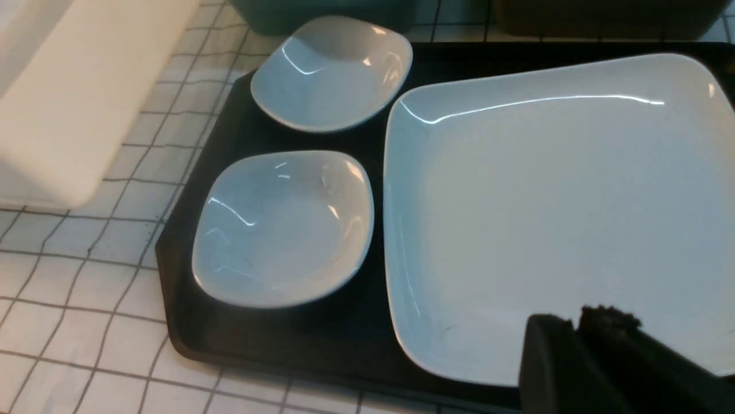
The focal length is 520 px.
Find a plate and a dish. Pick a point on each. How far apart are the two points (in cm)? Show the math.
Plate: pixel (330, 78), depth ≈ 48.0 cm
Dish: pixel (284, 230), depth ≈ 40.2 cm
Gap across the image ≈ 14.1 cm
Depth gap = 48.0 - 40.2 = 7.8 cm
Distance = sqrt(gap across the image^2 + depth gap^2) = sqrt(14.1^2 + 7.8^2) = 16.1 cm
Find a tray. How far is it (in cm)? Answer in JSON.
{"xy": [325, 341], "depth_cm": 35.1}
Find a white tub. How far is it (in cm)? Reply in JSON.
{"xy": [85, 48], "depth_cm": 42.1}
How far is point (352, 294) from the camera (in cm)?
36.6
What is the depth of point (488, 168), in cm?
39.9
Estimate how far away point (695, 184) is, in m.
0.360
